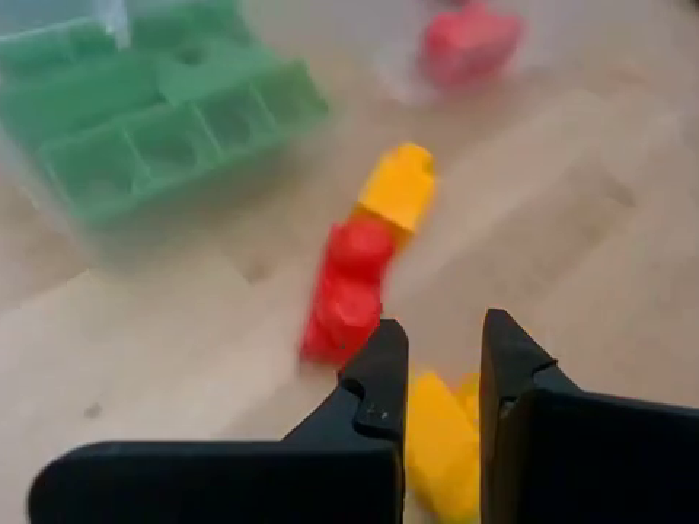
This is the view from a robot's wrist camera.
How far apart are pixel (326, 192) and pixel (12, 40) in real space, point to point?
roughly 162mm
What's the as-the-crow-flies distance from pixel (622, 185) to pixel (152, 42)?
roughly 310mm
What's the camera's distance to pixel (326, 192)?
roughly 260mm
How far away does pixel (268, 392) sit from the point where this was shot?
roughly 205mm
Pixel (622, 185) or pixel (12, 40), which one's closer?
pixel (12, 40)
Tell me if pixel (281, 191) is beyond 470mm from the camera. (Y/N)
N
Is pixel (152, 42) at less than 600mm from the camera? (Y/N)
Y
